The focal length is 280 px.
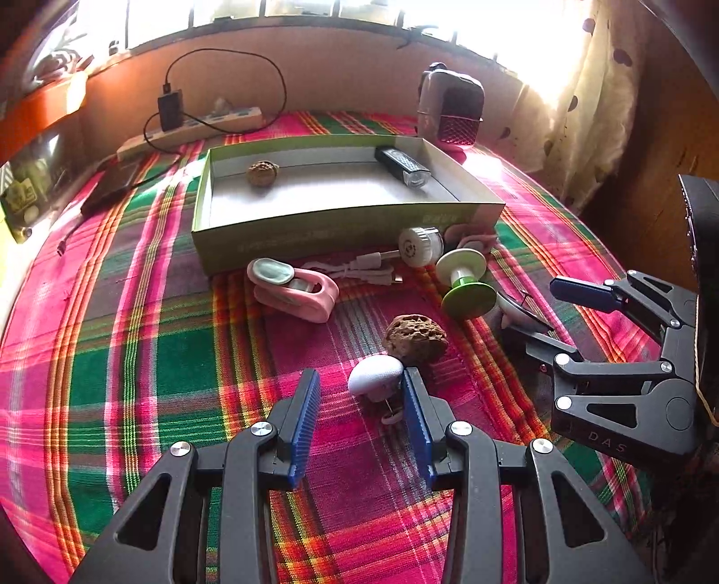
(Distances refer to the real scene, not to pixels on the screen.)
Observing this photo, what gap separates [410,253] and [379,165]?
0.158 m

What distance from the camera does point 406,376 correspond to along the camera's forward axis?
110 mm

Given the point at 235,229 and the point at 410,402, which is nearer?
the point at 410,402

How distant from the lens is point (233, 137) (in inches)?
12.61

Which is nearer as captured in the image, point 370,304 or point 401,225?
point 370,304

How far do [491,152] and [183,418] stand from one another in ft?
1.980

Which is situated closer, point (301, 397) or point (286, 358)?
point (301, 397)

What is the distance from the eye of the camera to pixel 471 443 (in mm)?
69

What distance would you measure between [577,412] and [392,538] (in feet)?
0.307

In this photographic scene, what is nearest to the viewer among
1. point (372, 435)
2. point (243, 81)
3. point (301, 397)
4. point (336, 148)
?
point (301, 397)

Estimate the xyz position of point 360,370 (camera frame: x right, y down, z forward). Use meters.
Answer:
(0.000, 0.027, 0.114)

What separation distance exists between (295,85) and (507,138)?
0.600 m

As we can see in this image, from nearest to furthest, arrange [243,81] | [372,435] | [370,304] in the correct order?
[372,435]
[370,304]
[243,81]

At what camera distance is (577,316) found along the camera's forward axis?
18.4cm

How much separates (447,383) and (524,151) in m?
0.792

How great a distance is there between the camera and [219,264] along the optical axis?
0.496 ft

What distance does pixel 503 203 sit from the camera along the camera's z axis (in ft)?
0.671

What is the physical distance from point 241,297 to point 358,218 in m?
0.085

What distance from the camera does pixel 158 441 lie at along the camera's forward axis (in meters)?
0.094

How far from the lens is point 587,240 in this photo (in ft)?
0.929

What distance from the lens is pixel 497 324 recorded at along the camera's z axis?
16.5cm

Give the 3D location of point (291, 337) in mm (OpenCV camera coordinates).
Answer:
(-35, 17, 141)

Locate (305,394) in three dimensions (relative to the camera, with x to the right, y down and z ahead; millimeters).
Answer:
(-20, 32, 96)
